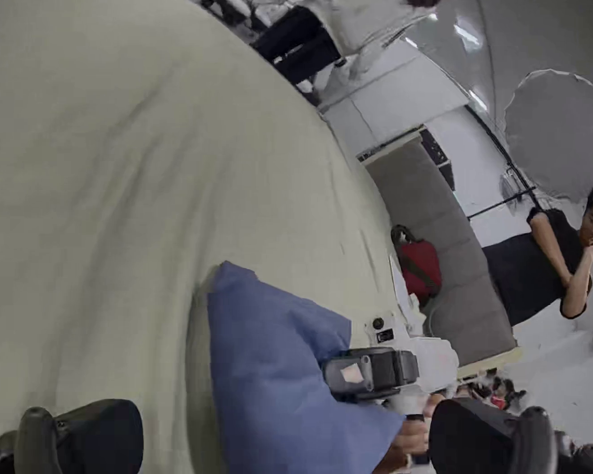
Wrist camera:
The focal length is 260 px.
For this image, determine the depth of pixel (253, 76). I need it in mm.
about 618 millimeters
Does pixel (83, 162) appear closer to the camera than pixel (426, 77) in this picture? Return a boolean.
true
Tell me how far into the scene pixel (421, 212) sits, measured from the camera. I need it in mm.
about 1098 millimeters
Please determine how far apart pixel (253, 76) and pixel (454, 321) are. I need it in mm.
about 1123 millimeters
In this picture, how far from the camera is pixel (454, 321) in mm?
about 888 millimeters
